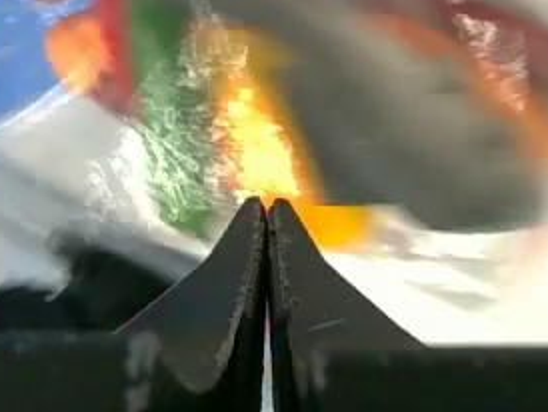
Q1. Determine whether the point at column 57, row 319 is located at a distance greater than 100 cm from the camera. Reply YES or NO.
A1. NO

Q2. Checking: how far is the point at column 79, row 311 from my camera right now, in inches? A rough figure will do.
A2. Measured from the camera, the point at column 79, row 311 is 24 in away.

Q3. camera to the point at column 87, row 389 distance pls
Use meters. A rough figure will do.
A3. The point at column 87, row 389 lies at roughly 0.04 m from the camera.

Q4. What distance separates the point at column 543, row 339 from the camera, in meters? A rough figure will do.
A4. Seen from the camera, the point at column 543, row 339 lies at a depth of 0.47 m.

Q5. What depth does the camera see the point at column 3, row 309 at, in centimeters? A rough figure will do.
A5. The point at column 3, row 309 has a depth from the camera of 61 cm.

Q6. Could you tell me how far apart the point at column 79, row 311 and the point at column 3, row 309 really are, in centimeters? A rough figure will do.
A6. In the real scene, the point at column 79, row 311 and the point at column 3, row 309 are separated by 6 cm, point to point.

